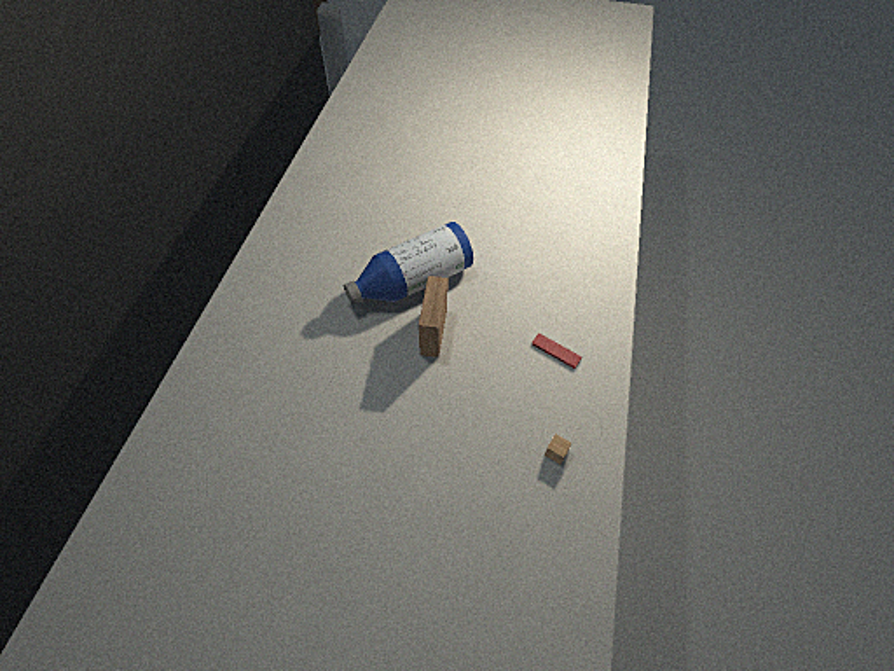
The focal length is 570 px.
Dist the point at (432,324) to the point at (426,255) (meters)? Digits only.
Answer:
0.116
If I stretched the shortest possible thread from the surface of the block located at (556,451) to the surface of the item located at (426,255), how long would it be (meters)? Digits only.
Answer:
0.267
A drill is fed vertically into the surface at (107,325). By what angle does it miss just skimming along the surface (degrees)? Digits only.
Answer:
0
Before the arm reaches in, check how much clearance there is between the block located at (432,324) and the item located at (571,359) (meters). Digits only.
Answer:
0.120
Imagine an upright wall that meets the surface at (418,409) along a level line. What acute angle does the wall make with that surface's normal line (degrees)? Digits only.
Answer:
0
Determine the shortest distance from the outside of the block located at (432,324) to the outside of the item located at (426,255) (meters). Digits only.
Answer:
0.017
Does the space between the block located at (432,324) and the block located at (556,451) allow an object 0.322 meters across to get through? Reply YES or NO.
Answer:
NO
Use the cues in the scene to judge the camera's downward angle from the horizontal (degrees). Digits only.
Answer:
56
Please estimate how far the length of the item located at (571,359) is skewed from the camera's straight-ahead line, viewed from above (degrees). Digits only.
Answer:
56
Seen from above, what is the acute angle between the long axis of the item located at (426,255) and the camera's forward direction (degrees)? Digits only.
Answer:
57
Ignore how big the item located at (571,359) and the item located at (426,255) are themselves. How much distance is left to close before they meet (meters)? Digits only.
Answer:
0.137
